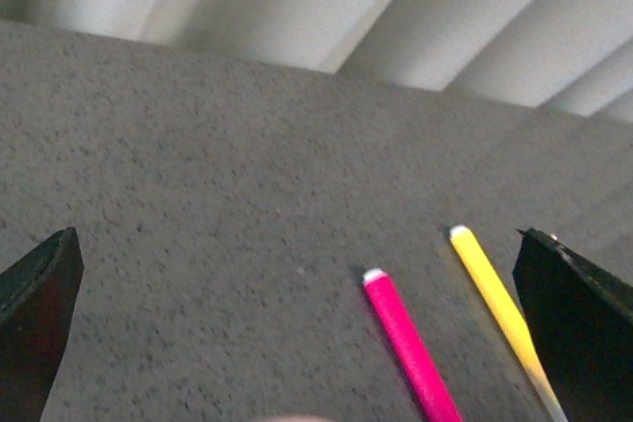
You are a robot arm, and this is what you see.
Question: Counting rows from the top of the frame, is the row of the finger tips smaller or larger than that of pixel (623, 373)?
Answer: smaller

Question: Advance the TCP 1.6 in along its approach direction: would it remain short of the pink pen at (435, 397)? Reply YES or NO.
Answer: YES

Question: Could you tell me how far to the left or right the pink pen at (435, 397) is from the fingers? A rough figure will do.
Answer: right by 4 in

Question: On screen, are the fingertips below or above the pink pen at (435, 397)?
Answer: above

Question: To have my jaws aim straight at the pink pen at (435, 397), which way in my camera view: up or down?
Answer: down

